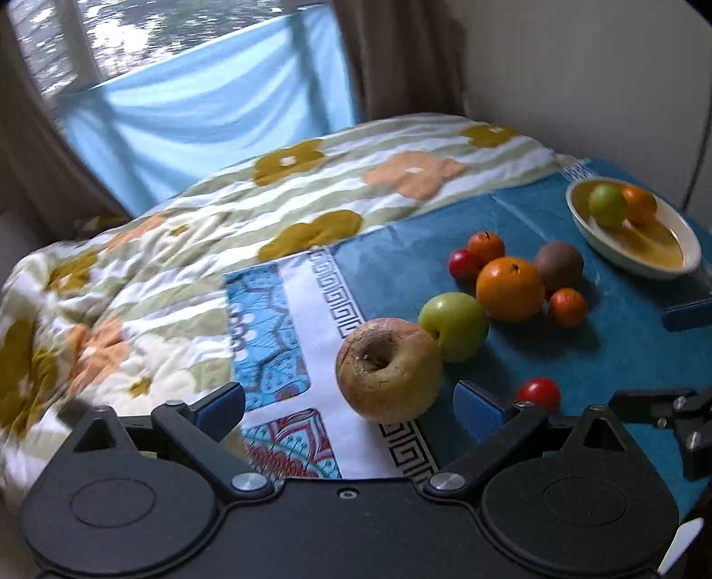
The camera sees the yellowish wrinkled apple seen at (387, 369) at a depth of 8 inches.
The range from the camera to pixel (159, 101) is 44 inches.
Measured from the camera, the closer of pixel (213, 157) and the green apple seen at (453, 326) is the green apple seen at (453, 326).
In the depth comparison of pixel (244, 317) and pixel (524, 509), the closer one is pixel (524, 509).
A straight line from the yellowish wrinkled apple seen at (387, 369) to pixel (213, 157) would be 60 inches long.
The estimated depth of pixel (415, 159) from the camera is 38 inches.
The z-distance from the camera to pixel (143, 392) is 21 inches.
